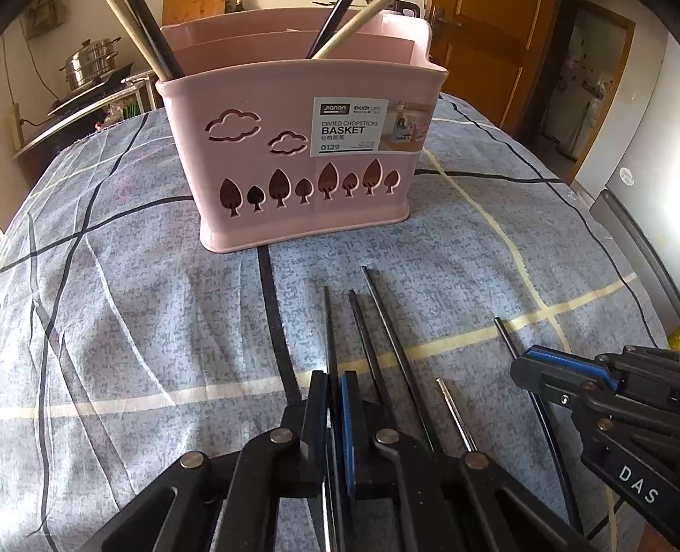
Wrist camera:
**Guess how far the black chopstick at (327,324) is from the lens. (in m)**
0.14 m.

**Guess how far the surface at (536,486) is from the lens. (in m)**
0.09 m.

**Guess how far the surface at (177,293) is from the lens. (in m)**
0.15 m.

**Guess how far the surface at (325,162) is from the lens. (in m)**
0.15 m.

